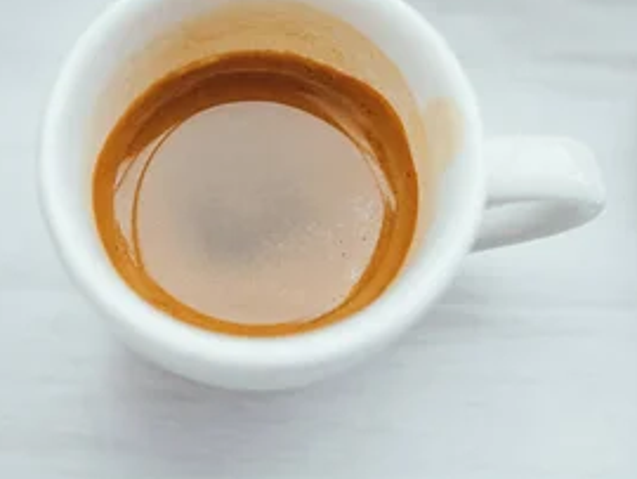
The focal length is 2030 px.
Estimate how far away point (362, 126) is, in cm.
32.6
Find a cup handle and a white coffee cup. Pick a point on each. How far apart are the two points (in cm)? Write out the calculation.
Cup handle: pixel (539, 189), depth ~ 29.6 cm
White coffee cup: pixel (373, 55), depth ~ 31.3 cm
Offset in the image plane ~ 3.0 cm
Depth offset = 31.3 - 29.6 = 1.7 cm
Straight-line distance = sqrt(offset in the image plane**2 + depth offset**2) = sqrt(3.0**2 + 1.7**2) = 3.4 cm
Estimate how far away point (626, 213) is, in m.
0.344
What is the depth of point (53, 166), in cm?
29.2
